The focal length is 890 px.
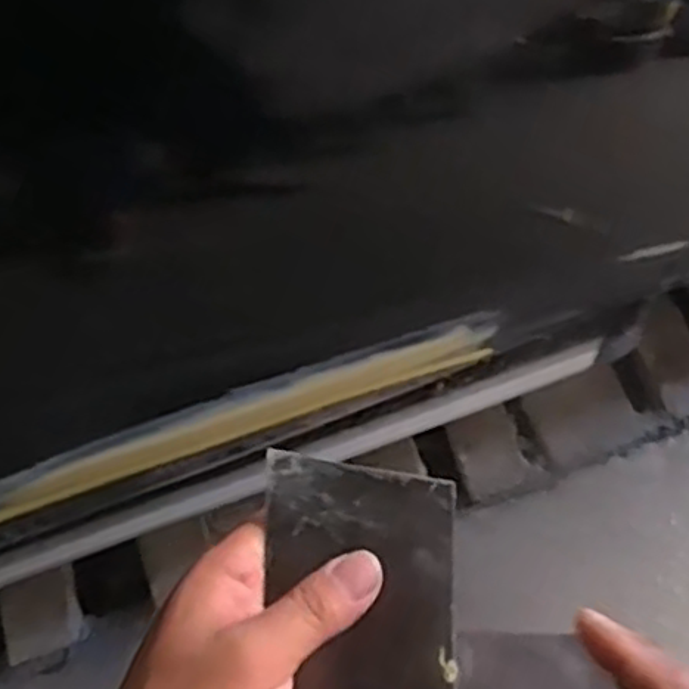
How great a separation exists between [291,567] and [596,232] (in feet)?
2.558

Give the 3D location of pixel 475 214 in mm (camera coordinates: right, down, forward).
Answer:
(146, -144, 973)

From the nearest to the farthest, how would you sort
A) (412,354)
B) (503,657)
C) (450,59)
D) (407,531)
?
1. (407,531)
2. (503,657)
3. (450,59)
4. (412,354)

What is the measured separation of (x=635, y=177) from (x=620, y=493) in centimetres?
59.7

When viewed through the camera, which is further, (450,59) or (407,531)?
(450,59)

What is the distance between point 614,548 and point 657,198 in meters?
0.596

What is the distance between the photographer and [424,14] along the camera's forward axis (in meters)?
0.869

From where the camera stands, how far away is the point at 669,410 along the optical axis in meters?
1.444

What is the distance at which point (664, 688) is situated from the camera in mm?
301

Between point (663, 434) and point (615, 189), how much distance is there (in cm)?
60.0

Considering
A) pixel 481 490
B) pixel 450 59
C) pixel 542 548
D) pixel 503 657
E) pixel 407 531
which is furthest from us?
pixel 481 490

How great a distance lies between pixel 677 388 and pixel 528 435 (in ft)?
0.868

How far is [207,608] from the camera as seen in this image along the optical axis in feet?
1.047

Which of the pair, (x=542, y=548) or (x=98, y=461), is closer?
(x=98, y=461)

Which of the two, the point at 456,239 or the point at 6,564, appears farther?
the point at 6,564

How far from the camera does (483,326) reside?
100.2cm

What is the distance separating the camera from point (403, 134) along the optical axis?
93.5 cm

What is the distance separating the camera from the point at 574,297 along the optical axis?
1.127 m

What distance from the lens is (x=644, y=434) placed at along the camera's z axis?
143.4cm

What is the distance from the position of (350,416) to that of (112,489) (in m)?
0.298

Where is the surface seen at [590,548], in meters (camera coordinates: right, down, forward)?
(0.377, 0.311, 1.322)

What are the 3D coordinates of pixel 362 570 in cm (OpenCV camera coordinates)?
(0.7, 8.4, 32.8)

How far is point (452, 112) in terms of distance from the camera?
928 millimetres
